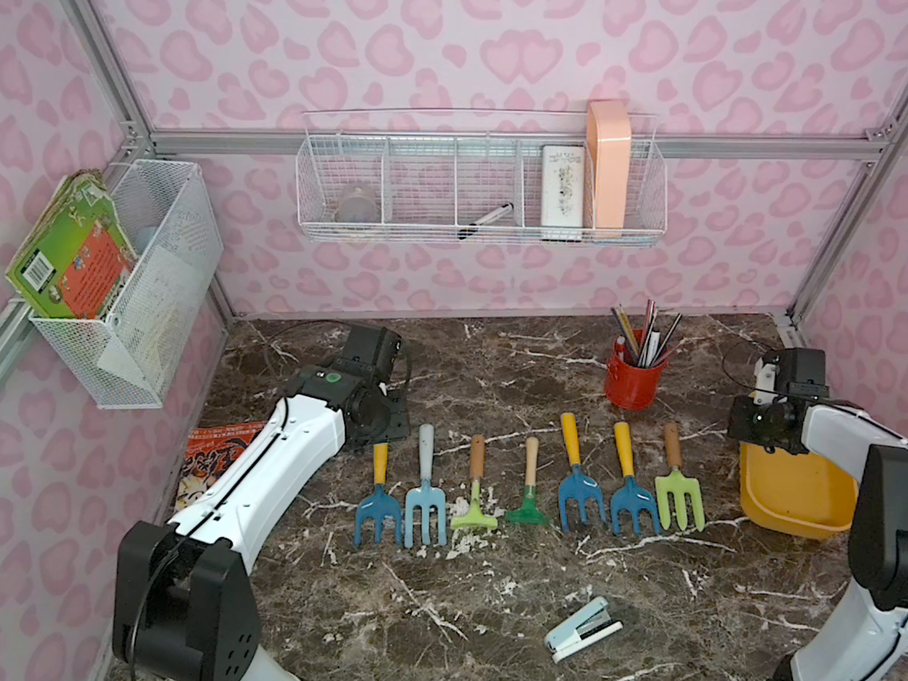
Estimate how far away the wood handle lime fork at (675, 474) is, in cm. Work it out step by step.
Endpoints: (666, 423), (684, 526)
True size ≈ 17.5 cm
Apparent size = sqrt((684 - 666)^2 + (526 - 423)^2) = 105 px
Focal length ≈ 600 px
Depth = focal length * true size / apparent size = 600 * 17.5 / 105 = 100.0 cm
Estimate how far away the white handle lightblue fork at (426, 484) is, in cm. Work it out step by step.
Endpoints: (426, 423), (426, 544)
True size ≈ 20.7 cm
Apparent size = 544 - 423 = 121 px
Depth = focal length * true size / apparent size = 600 * 20.7 / 121 = 102.6 cm
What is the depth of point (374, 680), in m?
0.80
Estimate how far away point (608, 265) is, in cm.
119.0
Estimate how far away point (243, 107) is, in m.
0.94
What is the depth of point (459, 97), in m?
0.94
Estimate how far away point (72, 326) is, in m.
0.70
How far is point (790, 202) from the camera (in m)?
1.08
